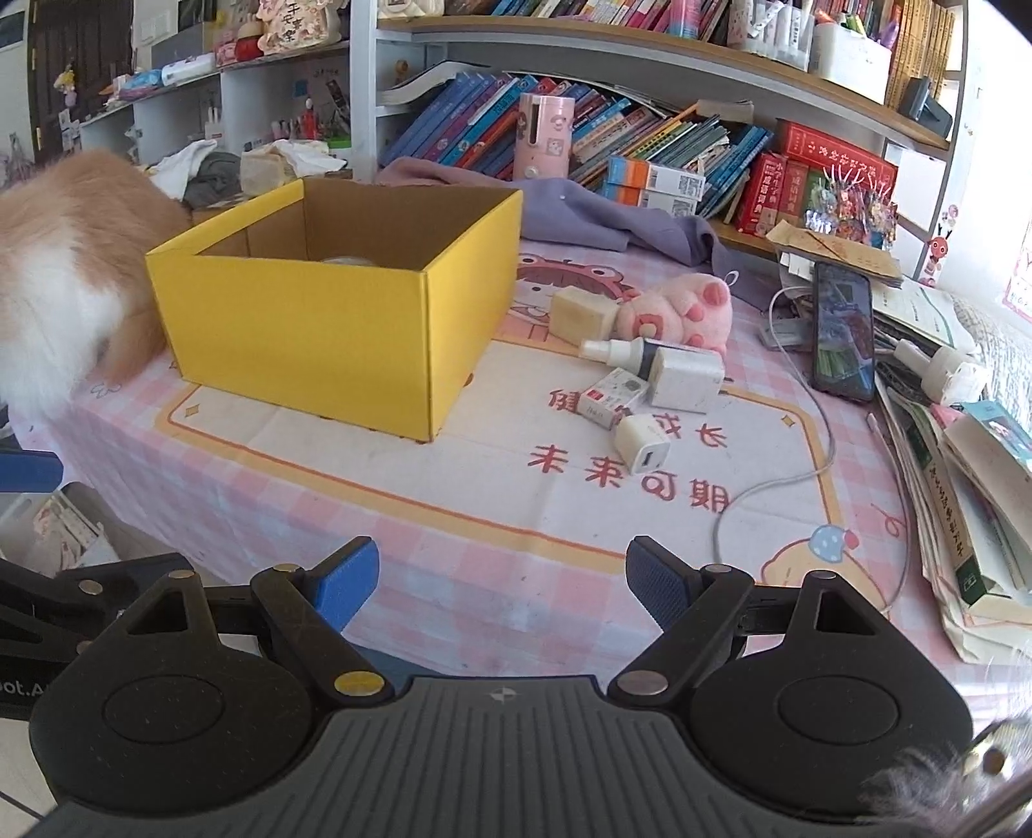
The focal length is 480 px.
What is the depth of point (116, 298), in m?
0.32
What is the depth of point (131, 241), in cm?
31.9
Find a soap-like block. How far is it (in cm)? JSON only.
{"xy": [582, 315], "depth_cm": 39.2}
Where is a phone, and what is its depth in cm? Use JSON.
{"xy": [843, 327], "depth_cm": 40.0}
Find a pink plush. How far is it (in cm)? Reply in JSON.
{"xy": [689, 309], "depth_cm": 36.8}
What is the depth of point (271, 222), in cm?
39.8
